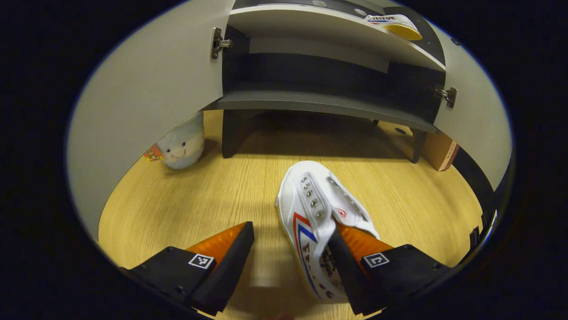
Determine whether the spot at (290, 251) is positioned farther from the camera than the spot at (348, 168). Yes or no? no
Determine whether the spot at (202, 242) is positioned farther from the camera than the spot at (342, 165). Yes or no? no
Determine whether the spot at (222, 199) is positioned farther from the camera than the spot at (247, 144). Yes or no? no
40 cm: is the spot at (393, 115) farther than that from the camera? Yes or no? no
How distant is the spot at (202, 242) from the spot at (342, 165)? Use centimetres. 26
